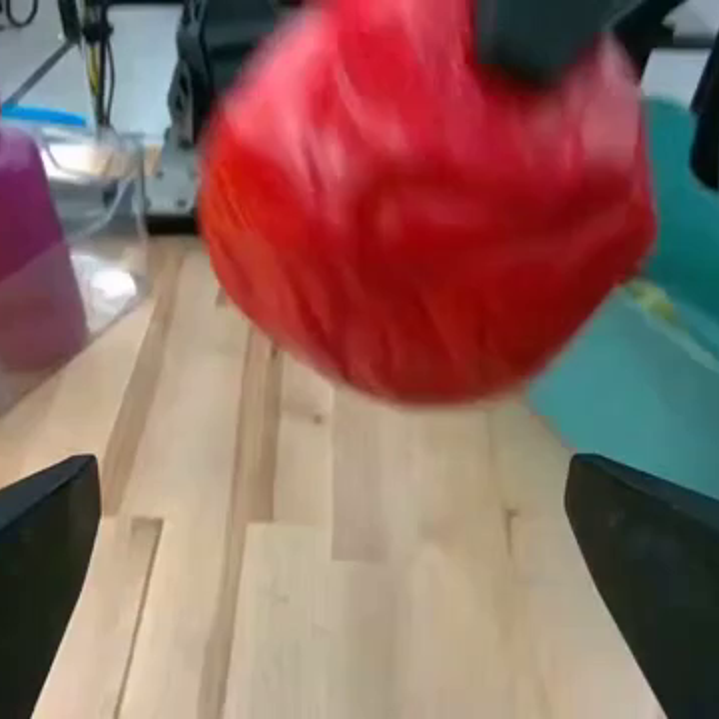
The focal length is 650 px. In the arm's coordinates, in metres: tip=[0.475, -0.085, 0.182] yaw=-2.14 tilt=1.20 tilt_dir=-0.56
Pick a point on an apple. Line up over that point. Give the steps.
Apple: at (422, 200)
Spot straight below the gripper: below the image
Gap right in the image ~ 0.012 m
Gap up in the image ~ 0.017 m
Image right, in the arm's axes = (cos(yaw), sin(yaw)) = (cos(-2.14), sin(-2.14)) = (-0.539, -0.842)
Image up, in the arm's axes = (-sin(yaw), cos(yaw)) = (0.842, -0.539)
Move = gap right * image right + gap up * image up = 0.012 * (-0.539, -0.842) + 0.017 * (0.842, -0.539) = (0.008, -0.019) m
Goal = tip + move = (0.475, -0.085) + (0.008, -0.019) = (0.483, -0.104) m
Length of the move = sqrt(0.008**2 + (-0.019)**2) = 0.021 m
Lined up already (within 0.02 m)? 0.021 >= 0.02, so no
